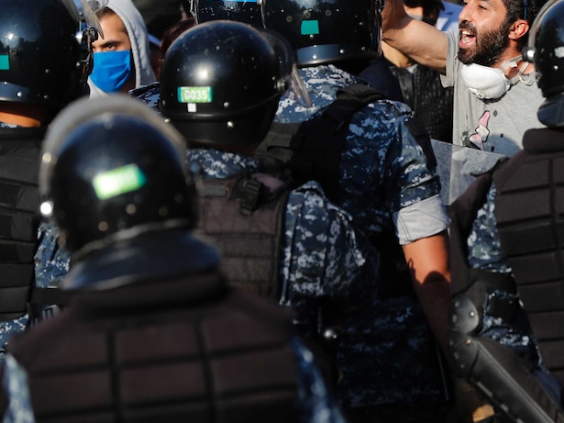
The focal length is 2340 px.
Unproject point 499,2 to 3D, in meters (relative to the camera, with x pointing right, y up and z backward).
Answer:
(1.00, 0.96, -10.75)

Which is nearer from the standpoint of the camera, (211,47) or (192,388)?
(192,388)

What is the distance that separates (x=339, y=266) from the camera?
6789mm

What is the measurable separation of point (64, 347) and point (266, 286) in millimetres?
2097

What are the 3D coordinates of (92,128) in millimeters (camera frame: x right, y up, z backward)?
(-393, 171, -4848)

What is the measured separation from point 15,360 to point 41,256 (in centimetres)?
286

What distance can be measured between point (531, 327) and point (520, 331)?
0.10 meters

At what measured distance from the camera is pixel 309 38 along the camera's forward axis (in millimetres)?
8588

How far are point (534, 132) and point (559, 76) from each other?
7.8 inches

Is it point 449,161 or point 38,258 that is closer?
point 38,258

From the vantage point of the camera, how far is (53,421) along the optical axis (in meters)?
4.65

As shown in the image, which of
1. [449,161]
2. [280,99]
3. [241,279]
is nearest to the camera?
[241,279]

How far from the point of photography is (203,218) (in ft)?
22.1

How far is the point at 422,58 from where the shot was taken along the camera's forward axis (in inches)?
459

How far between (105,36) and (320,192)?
5603 mm

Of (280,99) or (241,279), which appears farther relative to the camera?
(280,99)

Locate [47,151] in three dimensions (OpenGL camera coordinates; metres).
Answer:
(-0.50, 0.13, -4.98)

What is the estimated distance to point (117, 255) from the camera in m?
4.73

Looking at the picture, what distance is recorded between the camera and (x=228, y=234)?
669 centimetres

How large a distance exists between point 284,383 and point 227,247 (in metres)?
1.93

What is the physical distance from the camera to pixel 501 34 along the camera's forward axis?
10.7 metres

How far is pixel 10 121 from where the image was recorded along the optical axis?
8129 mm

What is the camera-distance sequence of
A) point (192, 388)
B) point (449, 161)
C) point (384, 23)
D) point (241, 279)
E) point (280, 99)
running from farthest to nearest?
point (384, 23) → point (449, 161) → point (280, 99) → point (241, 279) → point (192, 388)
